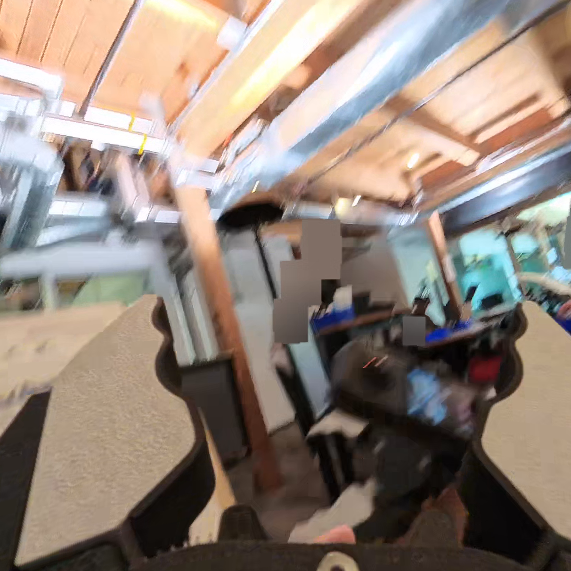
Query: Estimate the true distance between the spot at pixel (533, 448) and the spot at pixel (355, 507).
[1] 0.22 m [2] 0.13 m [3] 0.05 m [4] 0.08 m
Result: 1
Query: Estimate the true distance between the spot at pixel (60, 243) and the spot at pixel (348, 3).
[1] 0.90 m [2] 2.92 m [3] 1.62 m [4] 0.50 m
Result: 2
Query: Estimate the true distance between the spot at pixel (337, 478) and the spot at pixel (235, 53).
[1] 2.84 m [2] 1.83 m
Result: 1
